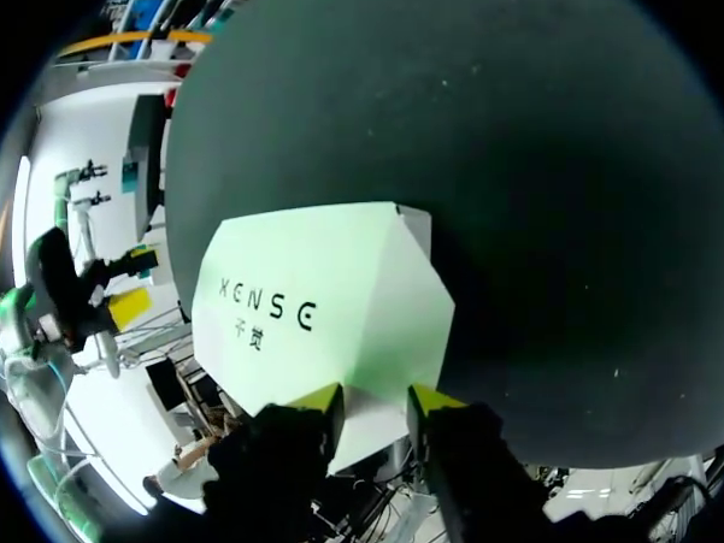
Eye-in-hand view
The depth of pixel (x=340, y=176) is 7 inches.
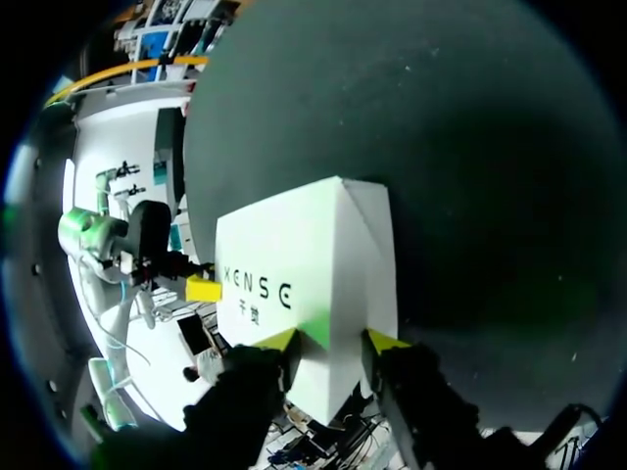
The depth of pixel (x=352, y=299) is 4 inches.
